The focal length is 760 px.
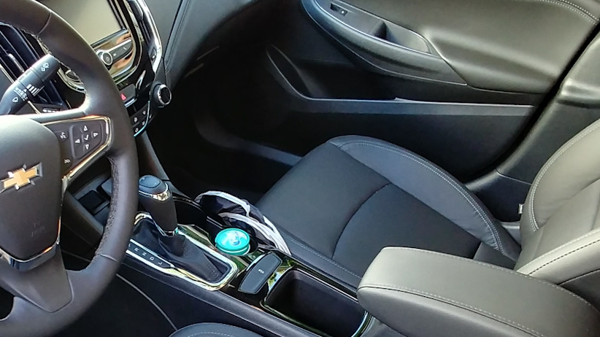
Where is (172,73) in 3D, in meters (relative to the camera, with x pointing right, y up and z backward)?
(-0.31, 0.23, -1.85)

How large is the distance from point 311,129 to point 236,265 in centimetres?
94

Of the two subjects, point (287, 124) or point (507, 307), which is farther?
point (287, 124)

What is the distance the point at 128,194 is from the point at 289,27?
125cm

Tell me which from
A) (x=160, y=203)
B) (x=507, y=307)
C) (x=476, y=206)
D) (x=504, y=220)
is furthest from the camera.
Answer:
(x=504, y=220)

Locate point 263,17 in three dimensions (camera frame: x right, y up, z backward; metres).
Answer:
(-0.11, 0.42, -2.22)

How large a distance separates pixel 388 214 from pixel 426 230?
9 centimetres

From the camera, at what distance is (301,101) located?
232 cm

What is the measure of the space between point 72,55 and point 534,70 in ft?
4.58

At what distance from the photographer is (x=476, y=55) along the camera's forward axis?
217 centimetres

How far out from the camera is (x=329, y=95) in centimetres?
232

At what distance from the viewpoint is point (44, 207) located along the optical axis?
1022 mm

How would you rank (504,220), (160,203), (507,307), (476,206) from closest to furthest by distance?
(507,307) < (160,203) < (476,206) < (504,220)

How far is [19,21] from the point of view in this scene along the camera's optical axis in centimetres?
103

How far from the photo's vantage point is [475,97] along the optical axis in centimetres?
218

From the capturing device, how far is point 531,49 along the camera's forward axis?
7.02 feet

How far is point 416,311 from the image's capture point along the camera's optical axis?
114cm

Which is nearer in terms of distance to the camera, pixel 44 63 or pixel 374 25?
pixel 44 63

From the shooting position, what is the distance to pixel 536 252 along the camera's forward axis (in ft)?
4.74

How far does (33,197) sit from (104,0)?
0.79 metres

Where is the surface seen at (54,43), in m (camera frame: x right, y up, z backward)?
(-0.35, 0.18, -1.08)

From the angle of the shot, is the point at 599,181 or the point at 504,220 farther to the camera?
the point at 504,220

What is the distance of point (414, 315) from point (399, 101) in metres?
1.17
